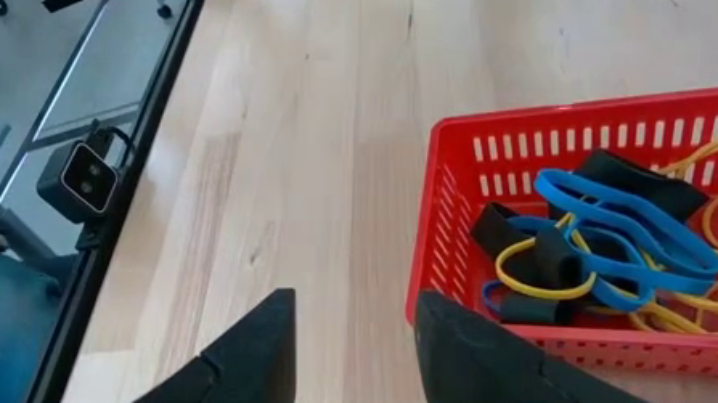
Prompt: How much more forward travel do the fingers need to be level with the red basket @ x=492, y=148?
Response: Estimated 16.0 centimetres.

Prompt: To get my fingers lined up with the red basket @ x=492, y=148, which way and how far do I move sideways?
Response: That's 7.8 centimetres to the right.

